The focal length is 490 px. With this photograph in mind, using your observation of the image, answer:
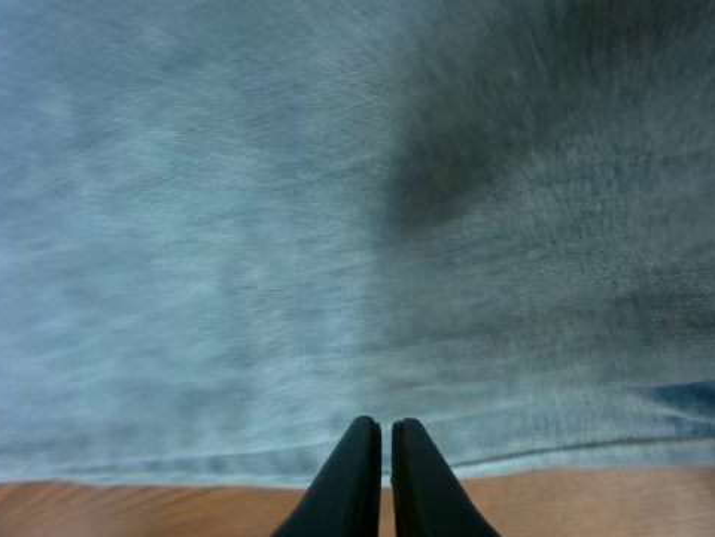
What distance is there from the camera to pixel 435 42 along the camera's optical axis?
0.101 meters

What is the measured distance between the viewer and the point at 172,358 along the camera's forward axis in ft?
0.611

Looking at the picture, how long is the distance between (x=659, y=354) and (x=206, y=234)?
13.4 centimetres

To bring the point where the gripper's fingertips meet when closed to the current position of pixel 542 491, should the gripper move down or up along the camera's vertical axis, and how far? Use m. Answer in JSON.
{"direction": "down", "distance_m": 0.046}

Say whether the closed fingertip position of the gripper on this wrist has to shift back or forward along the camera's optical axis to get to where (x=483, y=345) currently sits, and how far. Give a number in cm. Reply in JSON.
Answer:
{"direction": "forward", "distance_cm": 4.7}

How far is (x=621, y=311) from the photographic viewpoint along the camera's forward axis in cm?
12.3

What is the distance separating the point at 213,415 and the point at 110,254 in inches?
3.03

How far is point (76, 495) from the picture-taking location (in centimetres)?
28.0

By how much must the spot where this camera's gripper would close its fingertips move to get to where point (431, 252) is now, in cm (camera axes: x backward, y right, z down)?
(-3.5, 1.5, -3.9)

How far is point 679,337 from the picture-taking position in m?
0.122

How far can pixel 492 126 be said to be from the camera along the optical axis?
4.22 inches

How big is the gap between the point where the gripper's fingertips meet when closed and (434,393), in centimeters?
6.7

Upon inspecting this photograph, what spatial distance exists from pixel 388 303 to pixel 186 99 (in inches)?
3.04

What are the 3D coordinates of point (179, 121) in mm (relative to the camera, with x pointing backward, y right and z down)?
(-129, -47, -39)

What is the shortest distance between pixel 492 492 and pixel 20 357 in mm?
204

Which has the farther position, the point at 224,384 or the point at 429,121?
the point at 224,384

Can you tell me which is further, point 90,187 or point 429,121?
point 90,187

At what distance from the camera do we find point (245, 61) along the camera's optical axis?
116 mm

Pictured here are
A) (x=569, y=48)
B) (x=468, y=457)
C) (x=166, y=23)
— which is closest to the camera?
(x=569, y=48)

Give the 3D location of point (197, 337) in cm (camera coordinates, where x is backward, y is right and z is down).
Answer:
(-17.6, -5.7, 2.5)

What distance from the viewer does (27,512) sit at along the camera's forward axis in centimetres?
31.3

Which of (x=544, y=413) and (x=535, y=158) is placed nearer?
(x=535, y=158)

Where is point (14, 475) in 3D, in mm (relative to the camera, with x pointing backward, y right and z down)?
(-286, -196, 118)

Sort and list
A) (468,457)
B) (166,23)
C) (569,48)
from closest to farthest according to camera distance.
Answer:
1. (569,48)
2. (166,23)
3. (468,457)

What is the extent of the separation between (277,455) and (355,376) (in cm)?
6.5

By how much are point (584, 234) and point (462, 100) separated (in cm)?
4.4

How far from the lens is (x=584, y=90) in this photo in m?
0.098
